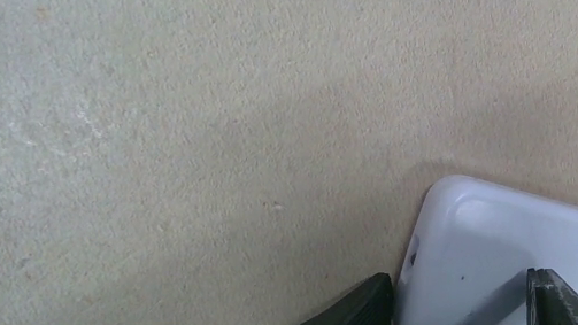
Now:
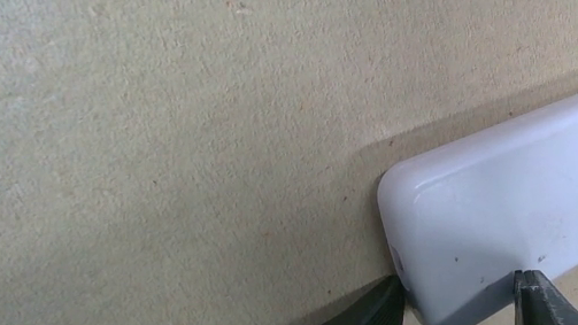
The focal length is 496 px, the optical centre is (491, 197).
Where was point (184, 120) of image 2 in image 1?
[230, 299]
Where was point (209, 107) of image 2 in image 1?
[250, 286]
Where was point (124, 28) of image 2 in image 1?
[183, 236]
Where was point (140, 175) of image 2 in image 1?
out of view
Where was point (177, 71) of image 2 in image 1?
[224, 263]
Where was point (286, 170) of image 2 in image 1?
out of view
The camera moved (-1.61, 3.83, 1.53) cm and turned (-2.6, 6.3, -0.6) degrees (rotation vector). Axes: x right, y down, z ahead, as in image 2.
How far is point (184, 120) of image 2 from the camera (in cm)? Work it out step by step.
In image 1: (230, 299)
Lens distortion: small
With the camera's turn undone = (230, 299) rotated by (2.6, -6.3, 0.6) degrees = (157, 279)
Shift in y = 279 - 120 = 159 px
Pixels from centre = 279 - 197 = 82 px
Depth = (focal length * move down - pixels from centre * move ahead) / shift = (496 * 3.83 - 82 * 1.53) / 159 = (1899.68 - 125.46) / 159 = 1774.22 / 159 = 11.2 cm
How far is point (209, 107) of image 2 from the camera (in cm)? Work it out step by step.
In image 1: (250, 286)
Lens distortion: small
With the camera's turn undone = (250, 286) rotated by (2.6, -6.3, 0.6) degrees = (180, 265)
Shift in y = 265 - 107 = 158 px
Pixels from centre = 265 - 197 = 68 px
Depth = (focal length * move down - pixels from centre * move ahead) / shift = (496 * 3.83 - 68 * 1.53) / 158 = (1899.68 - 104.04) / 158 = 1795.64 / 158 = 11.4 cm
